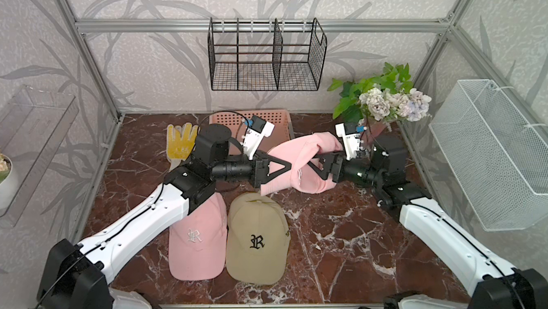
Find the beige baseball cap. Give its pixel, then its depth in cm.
(258, 239), 83.1 cm
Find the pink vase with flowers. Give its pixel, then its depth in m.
(383, 101), 0.852 m
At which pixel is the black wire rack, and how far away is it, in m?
(242, 55), 1.067 m
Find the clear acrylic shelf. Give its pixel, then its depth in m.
(32, 129), 0.758 m
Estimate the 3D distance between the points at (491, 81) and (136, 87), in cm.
113.5
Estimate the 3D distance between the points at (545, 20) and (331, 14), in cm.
50.9
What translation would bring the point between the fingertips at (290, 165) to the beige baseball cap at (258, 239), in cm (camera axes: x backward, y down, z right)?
-14.4, 21.6, -6.8
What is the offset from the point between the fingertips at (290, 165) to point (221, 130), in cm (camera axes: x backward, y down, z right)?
9.3, -7.9, -15.2
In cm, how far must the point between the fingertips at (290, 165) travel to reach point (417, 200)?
25.9
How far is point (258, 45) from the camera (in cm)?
104.0
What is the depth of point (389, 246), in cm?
88.9
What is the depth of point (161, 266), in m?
0.85
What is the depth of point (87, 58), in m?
1.03
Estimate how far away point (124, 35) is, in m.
1.00
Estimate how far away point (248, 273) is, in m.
0.83
